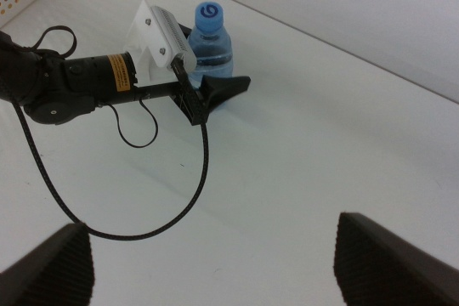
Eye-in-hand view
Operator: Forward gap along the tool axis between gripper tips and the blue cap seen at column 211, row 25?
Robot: 0.377 metres
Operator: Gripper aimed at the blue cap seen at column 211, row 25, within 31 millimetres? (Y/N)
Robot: N
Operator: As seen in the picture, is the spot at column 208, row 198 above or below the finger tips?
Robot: above
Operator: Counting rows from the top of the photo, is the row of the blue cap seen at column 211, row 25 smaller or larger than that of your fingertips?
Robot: smaller
